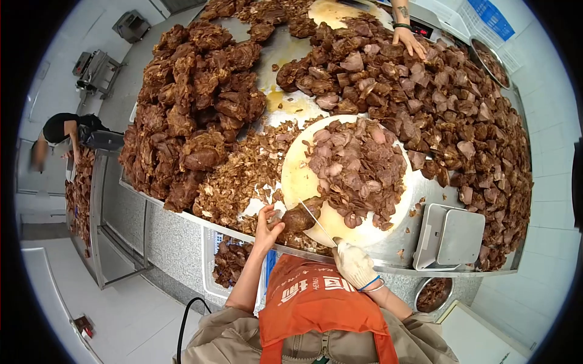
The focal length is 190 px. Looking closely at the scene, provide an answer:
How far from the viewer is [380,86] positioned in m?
0.49

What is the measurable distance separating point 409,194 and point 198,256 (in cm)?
175.5

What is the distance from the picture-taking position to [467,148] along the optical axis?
487 mm

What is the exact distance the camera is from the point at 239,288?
0.39 meters

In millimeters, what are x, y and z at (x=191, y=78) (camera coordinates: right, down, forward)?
(-312, -301, 402)

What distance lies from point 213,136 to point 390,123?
0.57 meters

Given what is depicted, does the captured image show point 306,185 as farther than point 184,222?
No

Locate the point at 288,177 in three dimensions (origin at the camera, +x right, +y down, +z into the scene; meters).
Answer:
(-0.041, -0.021, 0.589)

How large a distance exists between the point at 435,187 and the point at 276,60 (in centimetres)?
81.6

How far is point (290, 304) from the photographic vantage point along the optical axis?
27.9cm

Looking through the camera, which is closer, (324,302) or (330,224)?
(324,302)

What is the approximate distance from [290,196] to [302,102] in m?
0.34

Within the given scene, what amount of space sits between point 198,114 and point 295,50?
1.598ft

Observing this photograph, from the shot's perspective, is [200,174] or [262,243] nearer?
[262,243]

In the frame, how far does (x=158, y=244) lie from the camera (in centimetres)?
152.8

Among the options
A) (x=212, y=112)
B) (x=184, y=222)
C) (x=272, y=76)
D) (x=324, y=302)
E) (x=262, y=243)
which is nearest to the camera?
(x=324, y=302)

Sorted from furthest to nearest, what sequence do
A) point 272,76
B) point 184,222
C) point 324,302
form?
point 184,222, point 272,76, point 324,302

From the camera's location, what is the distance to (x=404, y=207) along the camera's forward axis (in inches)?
21.81

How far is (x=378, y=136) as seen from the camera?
52.2cm

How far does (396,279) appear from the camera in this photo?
132.7 cm

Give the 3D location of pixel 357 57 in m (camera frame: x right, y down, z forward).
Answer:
(0.184, -0.421, 0.495)

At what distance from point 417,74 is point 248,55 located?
60.3cm

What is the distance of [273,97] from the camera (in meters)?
0.64
